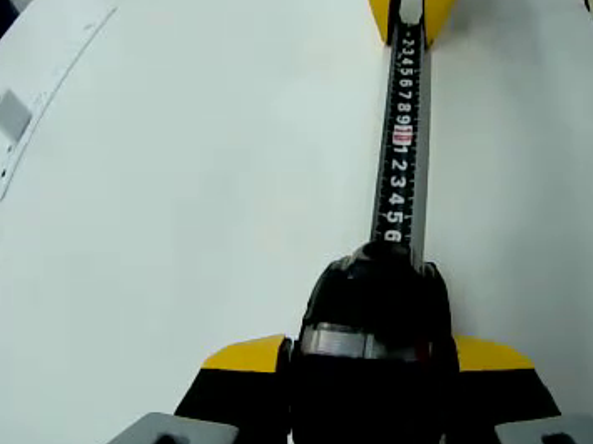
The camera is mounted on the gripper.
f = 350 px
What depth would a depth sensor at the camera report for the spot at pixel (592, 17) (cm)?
about 19.8 cm
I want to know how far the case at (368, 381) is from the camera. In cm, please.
about 8.5 cm
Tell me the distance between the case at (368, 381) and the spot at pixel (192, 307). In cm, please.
about 13.7 cm
